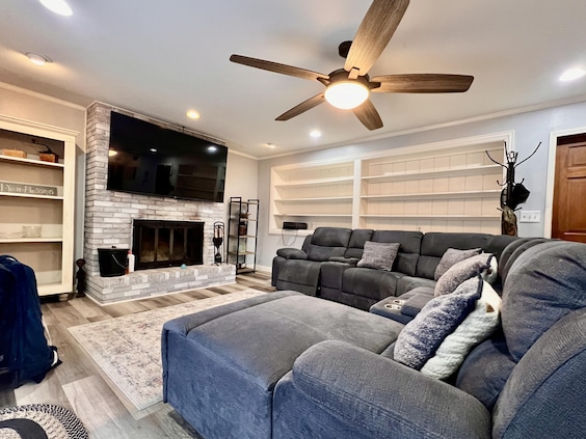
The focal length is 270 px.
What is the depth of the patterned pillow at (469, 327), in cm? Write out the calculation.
Endpoints: (496, 291), (435, 379)
Physical span: about 35.3 cm
Span in the image = sqrt((496 - 435)^2 + (379 - 291)^2) = 107 px
Depth = focal length * physical span / span in the image = 270 * 35.3 / 107 = 89.1 cm
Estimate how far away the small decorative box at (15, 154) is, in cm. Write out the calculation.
Endpoints: (2, 151), (26, 155)
Physical span: about 27.5 cm
Span in the image = sqrt((26 - 2)^2 + (155 - 151)^2) = 24 px
Depth = focal length * physical span / span in the image = 270 * 27.5 / 24 = 309.4 cm
